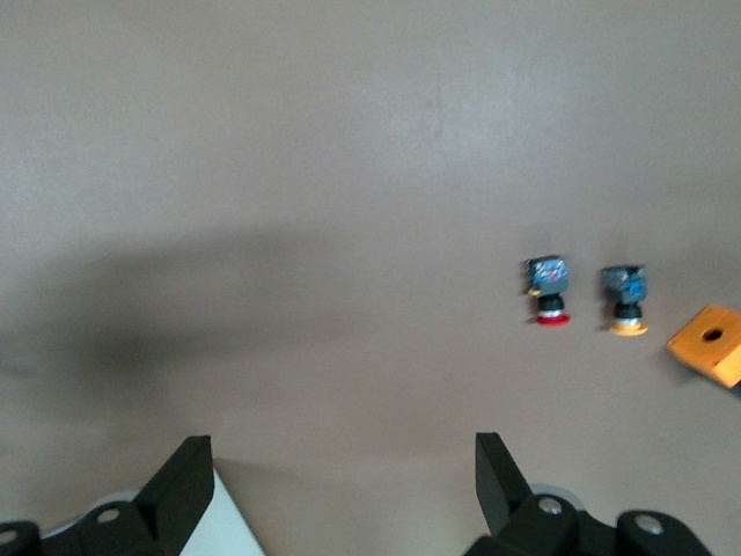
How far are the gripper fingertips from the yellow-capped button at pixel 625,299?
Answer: 44.9 centimeters
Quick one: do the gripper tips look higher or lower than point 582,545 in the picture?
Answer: higher
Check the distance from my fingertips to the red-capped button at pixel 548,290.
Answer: 39.8 centimeters
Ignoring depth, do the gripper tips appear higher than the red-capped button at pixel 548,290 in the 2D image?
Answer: no
